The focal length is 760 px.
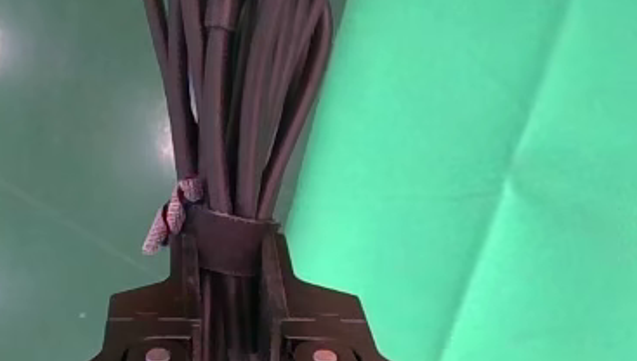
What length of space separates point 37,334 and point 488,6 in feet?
1.444

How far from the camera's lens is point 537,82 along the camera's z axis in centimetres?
39.7

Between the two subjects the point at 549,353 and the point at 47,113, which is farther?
the point at 47,113

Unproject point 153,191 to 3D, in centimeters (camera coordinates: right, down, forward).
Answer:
(-11.5, 0.8, 51.8)

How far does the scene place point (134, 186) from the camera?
0.526 m

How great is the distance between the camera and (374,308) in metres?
0.457

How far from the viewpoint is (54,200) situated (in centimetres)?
57.0

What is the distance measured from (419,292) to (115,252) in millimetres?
233

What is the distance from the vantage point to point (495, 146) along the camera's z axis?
1.349 feet

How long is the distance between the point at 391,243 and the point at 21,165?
315mm

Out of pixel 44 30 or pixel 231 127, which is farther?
pixel 44 30

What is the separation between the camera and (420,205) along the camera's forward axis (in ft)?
1.423

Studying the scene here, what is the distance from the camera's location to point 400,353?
454 millimetres

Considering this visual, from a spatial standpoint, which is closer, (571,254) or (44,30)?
(571,254)

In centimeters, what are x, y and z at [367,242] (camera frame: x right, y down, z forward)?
(2.7, 3.7, 45.3)

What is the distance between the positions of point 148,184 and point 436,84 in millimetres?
211

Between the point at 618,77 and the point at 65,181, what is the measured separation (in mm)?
378

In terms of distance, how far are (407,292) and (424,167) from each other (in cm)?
7.4

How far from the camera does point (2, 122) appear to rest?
0.585 m

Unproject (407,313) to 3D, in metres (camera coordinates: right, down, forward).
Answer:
(0.050, 0.078, 0.448)

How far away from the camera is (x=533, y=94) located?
0.399 m

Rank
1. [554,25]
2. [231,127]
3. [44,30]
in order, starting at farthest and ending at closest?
[44,30]
[554,25]
[231,127]

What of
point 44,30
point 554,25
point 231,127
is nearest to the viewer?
point 231,127
